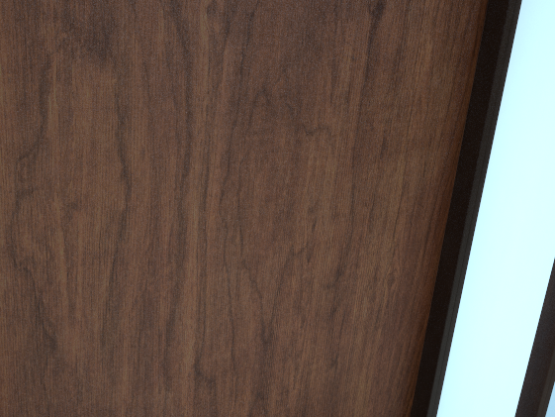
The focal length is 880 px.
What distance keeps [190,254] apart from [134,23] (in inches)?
15.3

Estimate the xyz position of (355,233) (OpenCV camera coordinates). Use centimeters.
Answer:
(15, 5, 164)

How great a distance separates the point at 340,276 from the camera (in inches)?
65.5

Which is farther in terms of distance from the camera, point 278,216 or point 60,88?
point 278,216

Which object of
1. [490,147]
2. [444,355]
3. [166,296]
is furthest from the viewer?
[444,355]

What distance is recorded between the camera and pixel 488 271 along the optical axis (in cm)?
178

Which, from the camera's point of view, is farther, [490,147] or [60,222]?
[490,147]

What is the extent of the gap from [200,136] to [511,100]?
655 mm

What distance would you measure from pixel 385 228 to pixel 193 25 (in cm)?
63

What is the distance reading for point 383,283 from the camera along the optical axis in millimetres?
1756

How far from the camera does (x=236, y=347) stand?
5.07 feet

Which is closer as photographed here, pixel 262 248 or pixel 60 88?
pixel 60 88

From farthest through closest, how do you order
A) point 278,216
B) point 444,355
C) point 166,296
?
1. point 444,355
2. point 278,216
3. point 166,296

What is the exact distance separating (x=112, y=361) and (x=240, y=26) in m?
0.55

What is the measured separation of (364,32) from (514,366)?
75cm

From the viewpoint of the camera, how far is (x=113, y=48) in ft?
3.88

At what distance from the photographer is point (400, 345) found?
6.14 ft

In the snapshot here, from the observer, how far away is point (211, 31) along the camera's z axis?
1275 millimetres

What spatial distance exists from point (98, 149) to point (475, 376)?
1017 mm

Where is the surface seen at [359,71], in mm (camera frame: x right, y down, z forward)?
(138, -229, 1500)

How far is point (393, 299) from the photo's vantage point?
1797mm

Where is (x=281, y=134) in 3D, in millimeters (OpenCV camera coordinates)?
(6, -120, 1435)

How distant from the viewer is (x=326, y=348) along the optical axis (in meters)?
1.71
